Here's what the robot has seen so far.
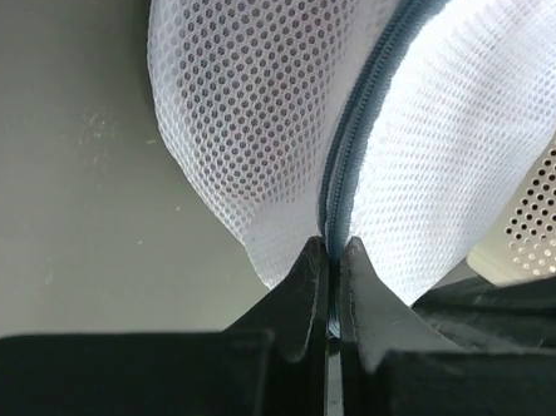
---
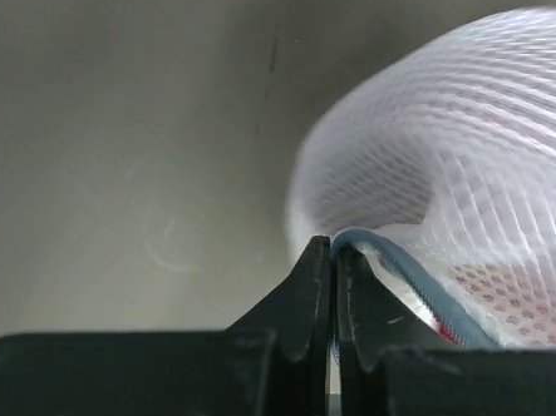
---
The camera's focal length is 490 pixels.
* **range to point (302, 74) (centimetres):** 21.8
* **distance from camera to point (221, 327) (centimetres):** 25.6
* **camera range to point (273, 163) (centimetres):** 23.0
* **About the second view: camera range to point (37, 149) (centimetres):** 18.6
